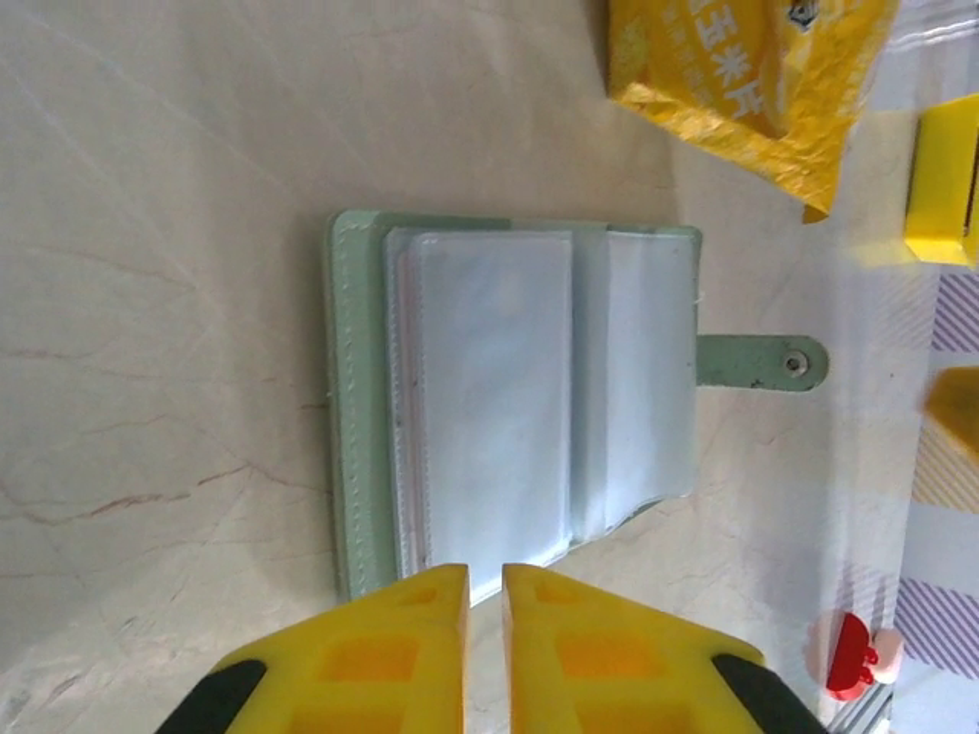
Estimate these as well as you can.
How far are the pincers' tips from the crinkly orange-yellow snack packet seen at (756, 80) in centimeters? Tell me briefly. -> Estimated at 13.6 cm.
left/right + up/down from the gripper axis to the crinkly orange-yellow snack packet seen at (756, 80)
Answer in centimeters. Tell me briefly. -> Go 6.7 cm right and 7.2 cm up.
